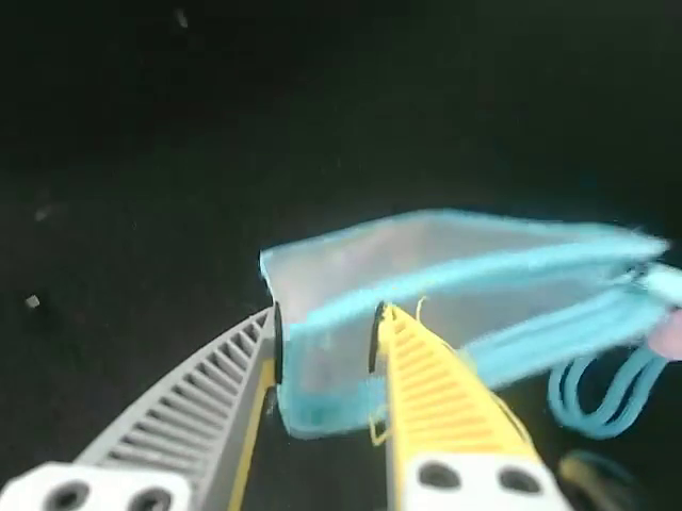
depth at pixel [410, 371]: 10 cm.
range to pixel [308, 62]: 40 cm.
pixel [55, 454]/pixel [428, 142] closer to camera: Pixel [55, 454].
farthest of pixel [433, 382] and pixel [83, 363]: Pixel [83, 363].
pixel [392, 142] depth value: 37 cm.
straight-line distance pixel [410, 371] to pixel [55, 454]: 31 cm.
